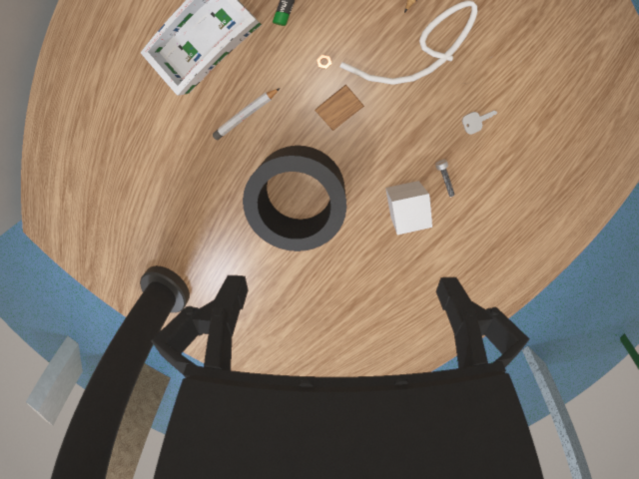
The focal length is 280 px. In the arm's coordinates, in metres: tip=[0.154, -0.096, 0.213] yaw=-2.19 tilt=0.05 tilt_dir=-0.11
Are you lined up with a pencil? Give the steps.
Pencil: pixel (244, 114)
Where the gripper would land: (339, 188)
Gap right in the picture ≈ -0.102 m
Gap up in the picture ≈ 0.071 m
Picture right, in the arm's axes = (cos(yaw), sin(yaw)) = (cos(-2.19), sin(-2.19)) = (-0.580, -0.814)
Picture up, in the arm's axes = (-sin(yaw), cos(yaw)) = (0.814, -0.580)
Move = gap right * picture right + gap up * picture up = -0.102 * (-0.580, -0.814) + 0.071 * (0.814, -0.580) = (0.117, 0.042) m
Target = tip + move = (0.154, -0.096) + (0.117, 0.042) = (0.271, -0.054) m
Distance to move = sqrt(0.117^2 + 0.042^2) = 0.124 m
Lined up (within 0.02 m)? 0.124 >= 0.02, so no
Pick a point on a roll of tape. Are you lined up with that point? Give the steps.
Roll of tape: pixel (286, 226)
Where the gripper would land: (339, 188)
Gap right in the picture ≈ -0.059 m
Gap up in the picture ≈ -0.057 m
Picture right, in the arm's axes = (cos(yaw), sin(yaw)) = (cos(-2.19), sin(-2.19)) = (-0.580, -0.814)
Picture up, in the arm's axes = (-sin(yaw), cos(yaw)) = (0.814, -0.580)
Move = gap right * picture right + gap up * picture up = -0.059 * (-0.580, -0.814) + (-0.057) * (0.814, -0.580) = (-0.012, 0.081) m
Target = tip + move = (0.154, -0.096) + (-0.012, 0.081) = (0.142, -0.015) m
Distance to move = sqrt((-0.012)^2 + 0.081^2) = 0.082 m
Lined up (within 0.02 m)? 0.082 >= 0.02, so no
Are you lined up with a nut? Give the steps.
Nut: pixel (323, 57)
Where the gripper would land: (339, 188)
Gap right in the picture ≈ -0.018 m
Gap up in the picture ≈ 0.128 m
Picture right, in the arm's axes = (cos(yaw), sin(yaw)) = (cos(-2.19), sin(-2.19)) = (-0.580, -0.814)
Picture up, in the arm's axes = (-sin(yaw), cos(yaw)) = (0.814, -0.580)
Move = gap right * picture right + gap up * picture up = -0.018 * (-0.580, -0.814) + 0.128 * (0.814, -0.580) = (0.115, -0.060) m
Target = tip + move = (0.154, -0.096) + (0.115, -0.060) = (0.269, -0.156) m
Distance to move = sqrt(0.115^2 + (-0.060)^2) = 0.130 m
Lined up (within 0.02 m)? 0.130 >= 0.02, so no
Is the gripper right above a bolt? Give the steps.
Bolt: pixel (445, 176)
Where the gripper would land: (339, 188)
Gap right in the picture ≈ 0.123 m
Gap up in the picture ≈ 0.008 m
Picture right, in the arm's axes = (cos(yaw), sin(yaw)) = (cos(-2.19), sin(-2.19)) = (-0.580, -0.814)
Picture up, in the arm's axes = (-sin(yaw), cos(yaw)) = (0.814, -0.580)
Move = gap right * picture right + gap up * picture up = 0.123 * (-0.580, -0.814) + 0.008 * (0.814, -0.580) = (-0.065, -0.105) m
Target = tip + move = (0.154, -0.096) + (-0.065, -0.105) = (0.089, -0.201) m
Distance to move = sqrt((-0.065)^2 + (-0.105)^2) = 0.123 m
Lined up (within 0.02 m)? 0.123 >= 0.02, so no
